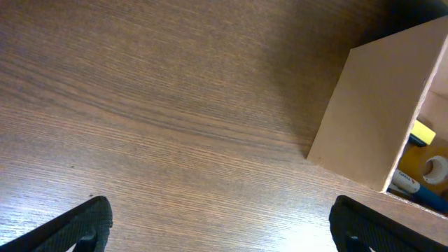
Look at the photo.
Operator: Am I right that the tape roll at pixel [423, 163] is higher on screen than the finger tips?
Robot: yes
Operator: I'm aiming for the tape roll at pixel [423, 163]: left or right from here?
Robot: right
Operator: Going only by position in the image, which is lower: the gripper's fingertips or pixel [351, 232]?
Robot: pixel [351, 232]
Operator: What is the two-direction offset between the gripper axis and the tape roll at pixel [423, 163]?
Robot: 241 millimetres to the right, then 87 millimetres down
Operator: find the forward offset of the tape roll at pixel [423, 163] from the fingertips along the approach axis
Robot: ~154 millimetres
